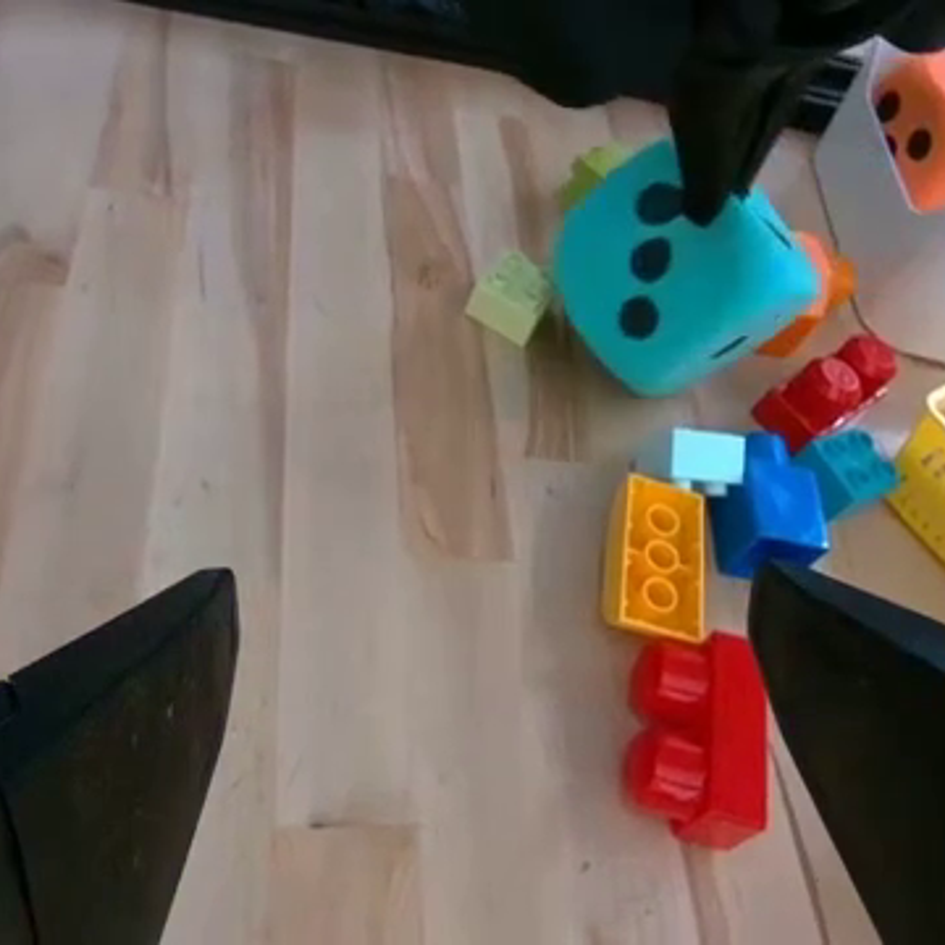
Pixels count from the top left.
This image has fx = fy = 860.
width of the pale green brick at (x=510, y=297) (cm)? Approx. 3.1 cm.
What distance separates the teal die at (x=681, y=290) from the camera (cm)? Approx. 32.8 cm.
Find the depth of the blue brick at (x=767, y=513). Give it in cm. Approx. 32.6 cm.
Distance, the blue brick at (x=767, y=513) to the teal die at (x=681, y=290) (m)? Approx. 0.092 m.
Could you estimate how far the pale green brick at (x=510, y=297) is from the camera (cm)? Approx. 38.1 cm.
